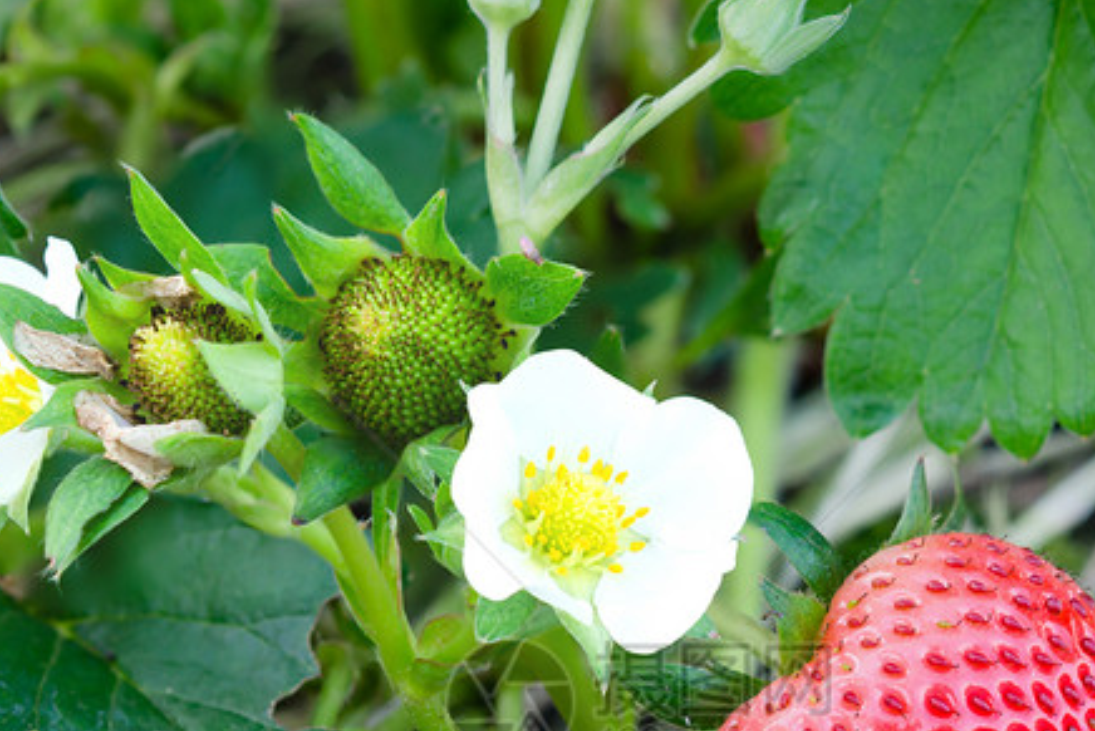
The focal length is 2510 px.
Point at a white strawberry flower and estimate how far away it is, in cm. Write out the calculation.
Location: (601, 498)
Edge pixels: (470, 428), (729, 568)
Apparent size = √((729 - 470)² + (568 - 428)²) = 294 px
Actual size ≈ 2.6 cm
Distance = focal length × actual size / apparent size = 2510 × 2.6 / 294 = 22.2 cm
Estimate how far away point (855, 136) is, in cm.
28.8
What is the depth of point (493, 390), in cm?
21.4
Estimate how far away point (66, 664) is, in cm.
27.3
